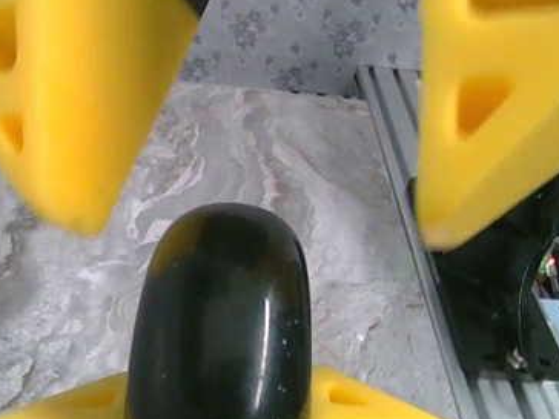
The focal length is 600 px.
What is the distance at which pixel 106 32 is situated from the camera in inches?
3.79

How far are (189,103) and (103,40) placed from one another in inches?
20.77

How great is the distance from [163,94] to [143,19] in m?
0.015

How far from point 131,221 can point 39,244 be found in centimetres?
7.4

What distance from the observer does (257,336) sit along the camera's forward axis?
0.062 meters

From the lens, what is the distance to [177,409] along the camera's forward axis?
0.058 meters

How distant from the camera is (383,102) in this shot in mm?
675

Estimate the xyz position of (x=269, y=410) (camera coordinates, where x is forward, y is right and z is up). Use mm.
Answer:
(59, -1, -19)

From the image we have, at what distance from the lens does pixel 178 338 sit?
0.061 meters

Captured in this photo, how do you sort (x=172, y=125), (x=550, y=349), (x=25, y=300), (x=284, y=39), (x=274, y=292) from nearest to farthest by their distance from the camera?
1. (x=274, y=292)
2. (x=25, y=300)
3. (x=550, y=349)
4. (x=172, y=125)
5. (x=284, y=39)

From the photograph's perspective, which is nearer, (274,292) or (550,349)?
(274,292)

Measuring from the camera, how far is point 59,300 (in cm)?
40.7

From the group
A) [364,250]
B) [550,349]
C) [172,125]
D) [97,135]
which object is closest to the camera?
[97,135]

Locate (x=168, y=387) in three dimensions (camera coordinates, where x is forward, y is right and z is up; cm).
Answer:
(5.9, -1.1, -1.8)

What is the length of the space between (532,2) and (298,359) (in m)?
0.049

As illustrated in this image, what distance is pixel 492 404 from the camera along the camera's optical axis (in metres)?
0.413

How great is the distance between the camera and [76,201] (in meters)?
0.089

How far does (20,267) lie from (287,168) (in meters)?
0.252

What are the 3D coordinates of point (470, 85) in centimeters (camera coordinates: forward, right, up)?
(6.4, 1.9, 1.3)

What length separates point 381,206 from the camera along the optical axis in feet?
1.770

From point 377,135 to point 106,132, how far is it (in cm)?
54.2

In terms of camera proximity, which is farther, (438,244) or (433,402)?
(433,402)

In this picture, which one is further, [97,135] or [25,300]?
[25,300]
